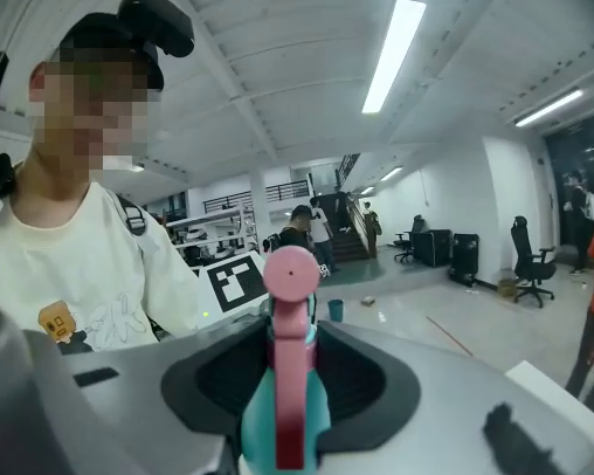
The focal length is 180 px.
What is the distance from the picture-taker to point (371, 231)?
199.96 inches

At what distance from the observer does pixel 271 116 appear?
2.162 meters

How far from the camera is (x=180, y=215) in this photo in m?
3.846

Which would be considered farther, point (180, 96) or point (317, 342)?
point (180, 96)

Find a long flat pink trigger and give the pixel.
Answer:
(288,406)

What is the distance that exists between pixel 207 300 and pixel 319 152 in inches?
140.34

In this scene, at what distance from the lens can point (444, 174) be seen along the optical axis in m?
3.014

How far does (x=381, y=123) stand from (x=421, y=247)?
9.560 feet

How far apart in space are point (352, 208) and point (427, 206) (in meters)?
2.078

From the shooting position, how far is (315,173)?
194.26 inches

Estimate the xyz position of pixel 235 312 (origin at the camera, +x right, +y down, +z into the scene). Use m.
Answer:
(-0.058, 0.072, 0.154)

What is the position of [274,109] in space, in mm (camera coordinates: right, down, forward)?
(-292, -1687, 2013)

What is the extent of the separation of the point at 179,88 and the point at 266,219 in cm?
253.0

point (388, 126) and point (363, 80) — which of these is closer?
point (363, 80)

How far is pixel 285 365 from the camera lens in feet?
0.246

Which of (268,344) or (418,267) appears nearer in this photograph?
(268,344)

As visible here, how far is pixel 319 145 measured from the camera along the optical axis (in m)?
3.210

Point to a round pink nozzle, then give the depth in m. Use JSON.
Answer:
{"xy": [290, 270], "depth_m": 0.075}

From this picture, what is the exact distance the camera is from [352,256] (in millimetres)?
5063
